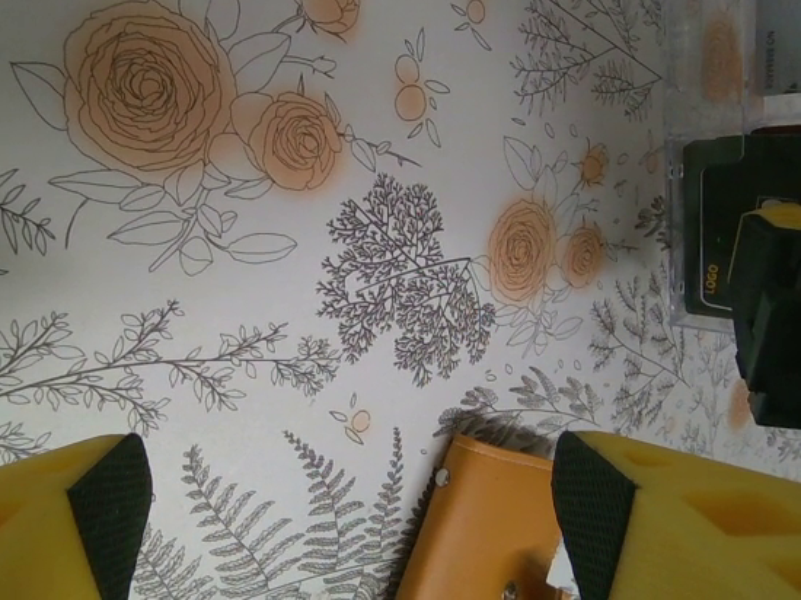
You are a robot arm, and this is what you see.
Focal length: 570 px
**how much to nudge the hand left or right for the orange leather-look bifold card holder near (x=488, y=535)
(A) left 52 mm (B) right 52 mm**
(B)

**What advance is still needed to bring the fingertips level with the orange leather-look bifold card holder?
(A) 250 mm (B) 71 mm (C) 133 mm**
(B)

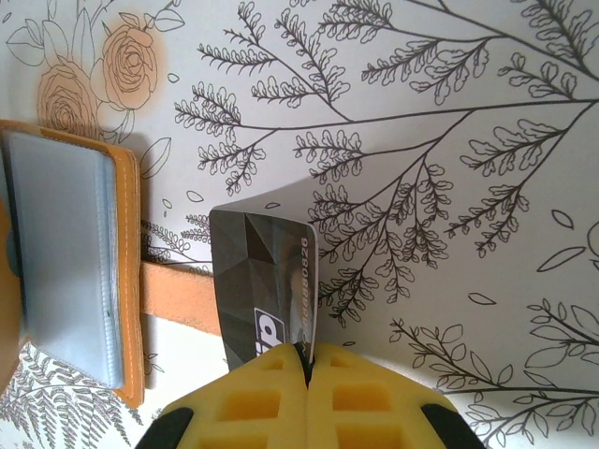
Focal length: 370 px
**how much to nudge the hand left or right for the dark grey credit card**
left 11 mm

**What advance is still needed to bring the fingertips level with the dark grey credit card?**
17 mm

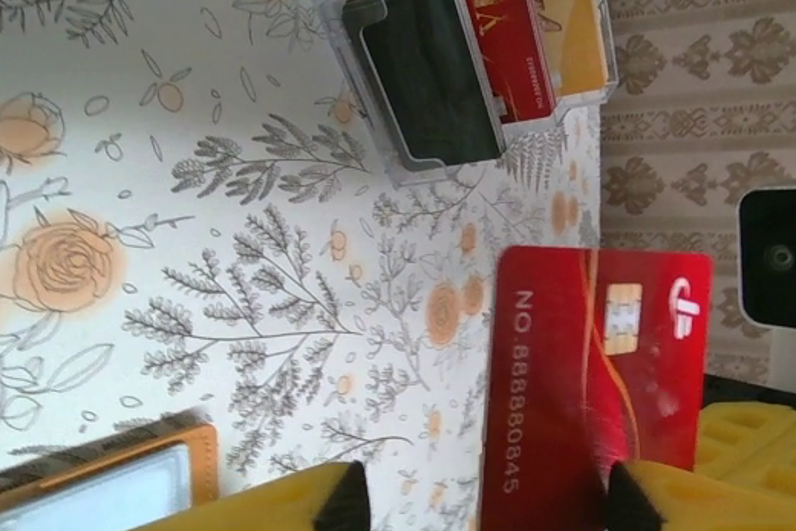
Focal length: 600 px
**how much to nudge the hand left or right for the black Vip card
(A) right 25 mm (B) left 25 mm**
(B)

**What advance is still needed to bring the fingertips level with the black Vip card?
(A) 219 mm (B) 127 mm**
(A)

